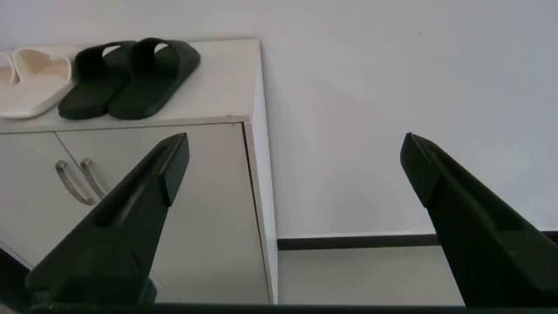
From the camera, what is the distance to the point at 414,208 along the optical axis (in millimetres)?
1196

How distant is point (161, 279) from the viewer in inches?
31.13

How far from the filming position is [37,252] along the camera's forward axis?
0.679 m

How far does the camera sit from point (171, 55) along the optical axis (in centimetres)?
55.9
